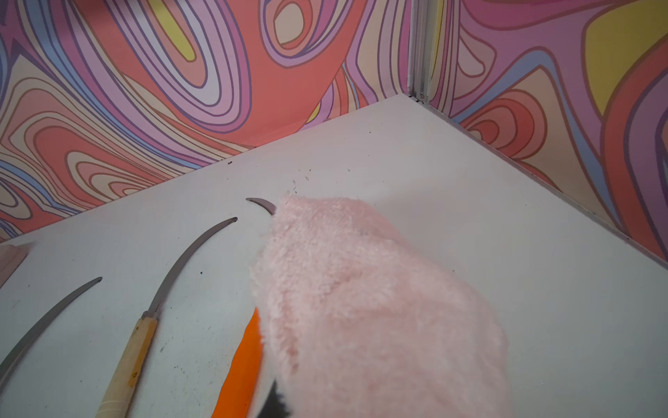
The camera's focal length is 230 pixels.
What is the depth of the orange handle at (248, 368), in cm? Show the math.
Real size ≈ 2.8 cm
Opposite edges: (232, 362), (259, 372)
Size in the image = √((259 - 232)² + (372 - 362)²) = 29 px
Depth = focal length × real size / size in the image = 230 × 2.8 / 29 = 22.2 cm
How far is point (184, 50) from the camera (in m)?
0.427
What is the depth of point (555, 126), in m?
0.317
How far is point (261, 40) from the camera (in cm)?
44.6
